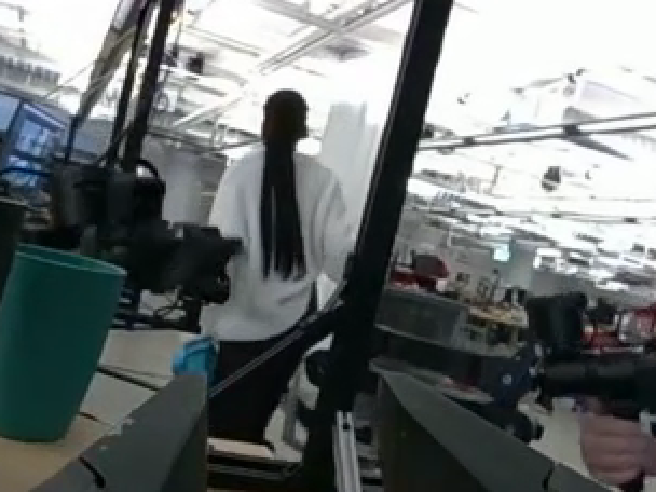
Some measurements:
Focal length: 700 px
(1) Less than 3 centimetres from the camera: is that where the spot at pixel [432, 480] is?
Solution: no
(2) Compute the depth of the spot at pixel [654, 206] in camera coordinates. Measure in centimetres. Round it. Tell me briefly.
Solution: From the lens, the spot at pixel [654, 206] is about 539 centimetres away.
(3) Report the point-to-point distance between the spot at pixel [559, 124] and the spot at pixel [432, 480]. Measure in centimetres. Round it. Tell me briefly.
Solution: distance from the spot at pixel [559, 124] to the spot at pixel [432, 480] is roughly 537 centimetres
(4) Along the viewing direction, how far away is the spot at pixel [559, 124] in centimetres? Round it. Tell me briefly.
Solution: The distance between the lens and the spot at pixel [559, 124] is 515 centimetres.
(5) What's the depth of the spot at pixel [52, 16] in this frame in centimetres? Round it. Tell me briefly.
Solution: The distance from the camera to the spot at pixel [52, 16] is 491 centimetres.
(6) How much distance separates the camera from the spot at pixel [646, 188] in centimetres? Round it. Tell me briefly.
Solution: The distance from the camera to the spot at pixel [646, 188] is 532 centimetres.
